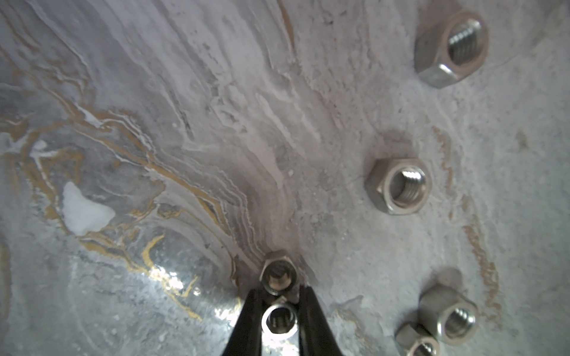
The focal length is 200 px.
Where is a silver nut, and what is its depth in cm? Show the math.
Location: (448, 313)
Edge pixels: (434, 336), (461, 295)
Size in pixels = sqrt((461 - 434)**2 + (336 - 295)**2) = 49 px
Real size ~ 2.4 cm
Depth = focal length * real size / size in pixels = 200 * 2.4 / 49 = 9.8 cm
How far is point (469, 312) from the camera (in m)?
0.102
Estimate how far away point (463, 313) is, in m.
0.104
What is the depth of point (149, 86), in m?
0.081
